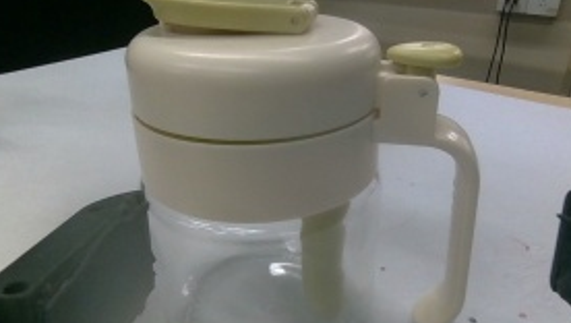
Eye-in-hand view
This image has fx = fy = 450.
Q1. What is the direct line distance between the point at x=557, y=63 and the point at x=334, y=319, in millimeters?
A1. 1440 millimeters

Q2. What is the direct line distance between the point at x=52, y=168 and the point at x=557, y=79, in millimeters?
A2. 1452 millimeters

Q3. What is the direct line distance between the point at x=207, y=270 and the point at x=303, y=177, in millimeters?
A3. 110 millimeters

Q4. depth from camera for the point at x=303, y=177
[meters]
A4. 0.123 meters

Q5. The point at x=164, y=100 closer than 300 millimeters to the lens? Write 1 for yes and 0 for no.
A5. 1

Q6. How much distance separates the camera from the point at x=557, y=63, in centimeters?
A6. 132.1 centimeters

